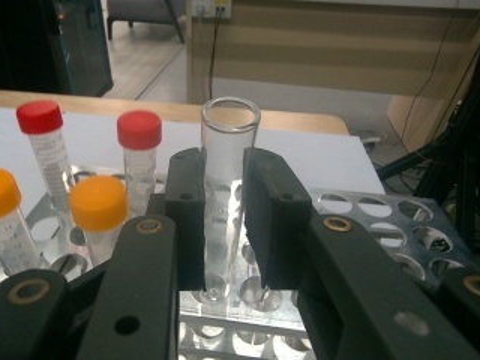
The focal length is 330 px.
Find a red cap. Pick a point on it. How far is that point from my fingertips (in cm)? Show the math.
Where the fingertips would meet: pixel (226, 199), depth ≈ 11.2 cm
Red cap: pixel (138, 122), depth ≈ 15.3 cm
Forward = object depth − fingertip depth = 15.3 − 11.2 = 4.1 cm
Right of the fingertips ≈ -3.8 cm
Down from the fingertips ≈ -3.3 cm
Distance = √(forward² + right² + down²) = √(4.1² + (-3.8)² + (-3.3)²) = 6.5 cm
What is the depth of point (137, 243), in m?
0.067
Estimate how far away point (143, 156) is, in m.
0.158
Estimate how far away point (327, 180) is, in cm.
33.9
